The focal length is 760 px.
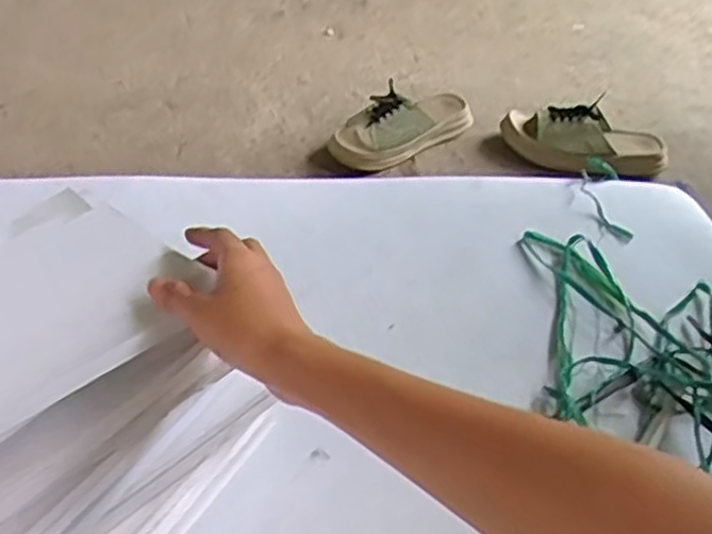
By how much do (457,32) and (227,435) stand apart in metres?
1.068

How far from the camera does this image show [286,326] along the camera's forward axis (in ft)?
1.230

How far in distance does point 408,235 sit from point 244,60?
62.4cm

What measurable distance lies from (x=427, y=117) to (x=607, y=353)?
1.675ft

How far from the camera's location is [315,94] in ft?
4.111

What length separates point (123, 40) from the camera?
1358 mm

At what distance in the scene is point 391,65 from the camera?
52.24 inches

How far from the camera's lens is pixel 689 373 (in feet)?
2.272

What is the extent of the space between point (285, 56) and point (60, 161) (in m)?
0.454

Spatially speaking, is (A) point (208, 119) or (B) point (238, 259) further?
(A) point (208, 119)

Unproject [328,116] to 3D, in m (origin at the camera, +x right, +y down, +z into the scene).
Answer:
(-0.044, -0.238, 1.199)

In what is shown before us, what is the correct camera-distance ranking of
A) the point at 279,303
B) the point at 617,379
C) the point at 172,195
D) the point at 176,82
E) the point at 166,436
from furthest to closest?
the point at 176,82 > the point at 172,195 > the point at 617,379 > the point at 166,436 > the point at 279,303

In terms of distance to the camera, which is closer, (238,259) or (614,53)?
(238,259)

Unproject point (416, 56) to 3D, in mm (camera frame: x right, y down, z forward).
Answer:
(108, -373, 1346)

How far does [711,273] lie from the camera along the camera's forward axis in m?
0.854

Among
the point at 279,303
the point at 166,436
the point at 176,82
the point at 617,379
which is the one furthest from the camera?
the point at 176,82

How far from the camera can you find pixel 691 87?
4.361 feet

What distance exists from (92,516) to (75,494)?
0.122 ft

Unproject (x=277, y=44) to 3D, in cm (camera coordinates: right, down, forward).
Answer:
(-14.4, -40.8, 138.5)

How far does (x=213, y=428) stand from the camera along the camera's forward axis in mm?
570

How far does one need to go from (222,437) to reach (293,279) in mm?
260

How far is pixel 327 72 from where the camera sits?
130.9cm
